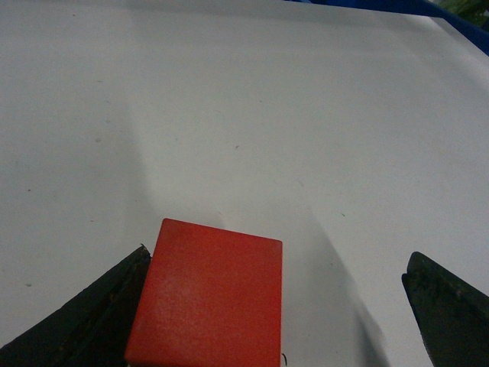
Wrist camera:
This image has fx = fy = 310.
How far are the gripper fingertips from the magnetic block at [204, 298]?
about 34 millimetres
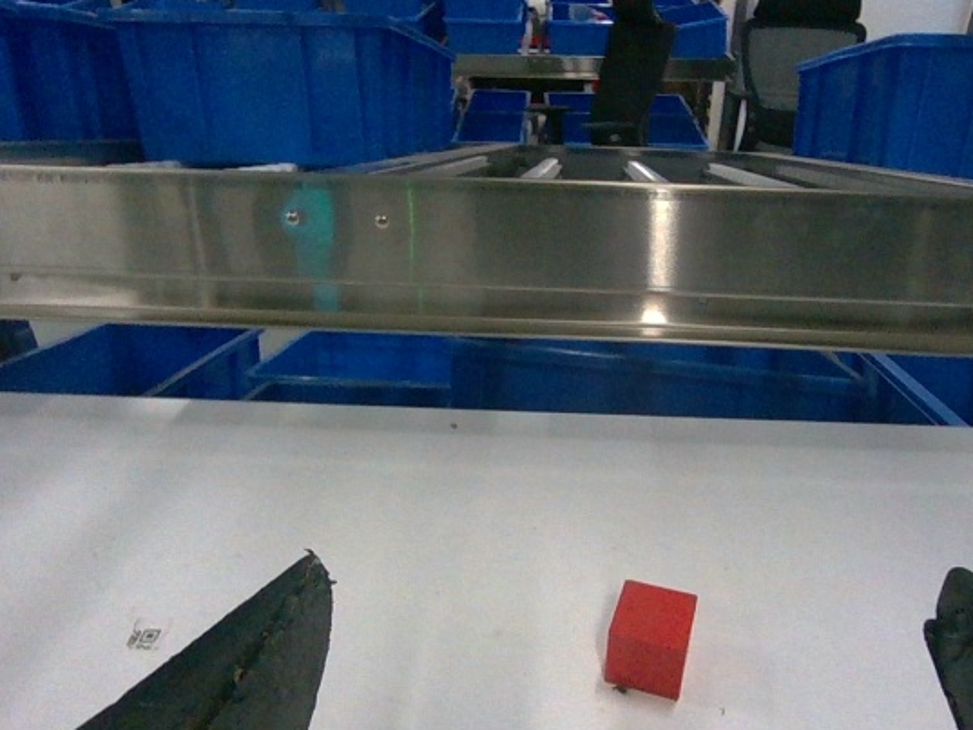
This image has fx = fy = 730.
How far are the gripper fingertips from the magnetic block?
about 234 millimetres
